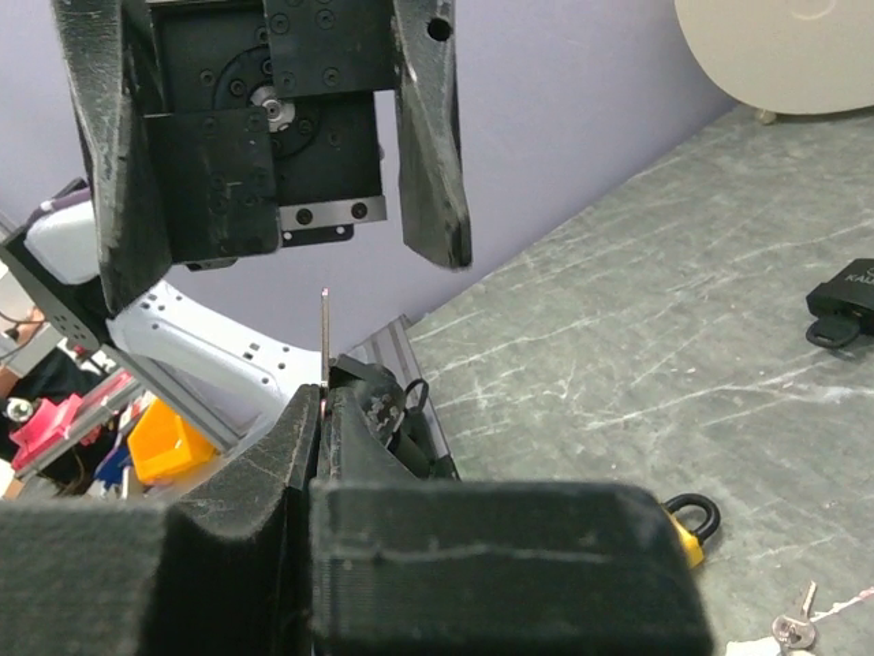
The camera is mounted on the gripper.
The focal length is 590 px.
How far ahead of the fingertips is the yellow padlock, measured along the gripper's pointing direction? Give it in centimetres.
about 6.0 centimetres

Would you need to slide right to line up with the yellow padlock? Answer yes or no.
yes

